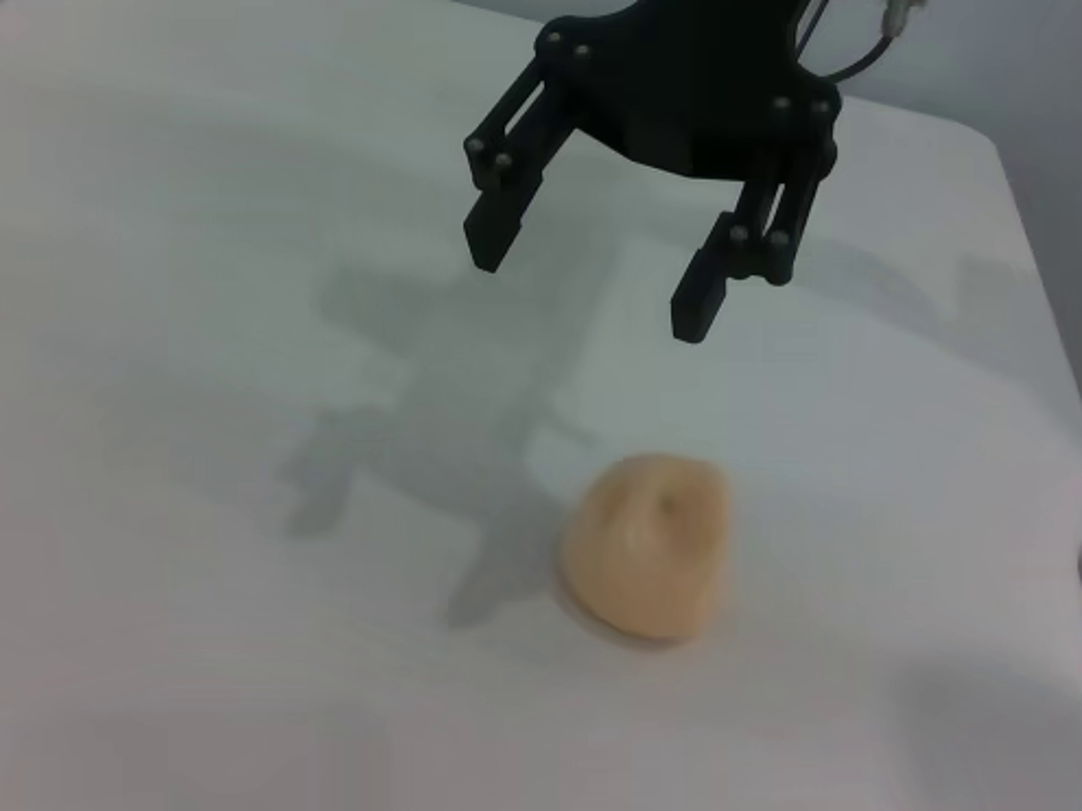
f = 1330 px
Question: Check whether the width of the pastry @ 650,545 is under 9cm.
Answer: yes

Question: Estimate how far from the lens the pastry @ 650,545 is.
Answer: 41.7cm

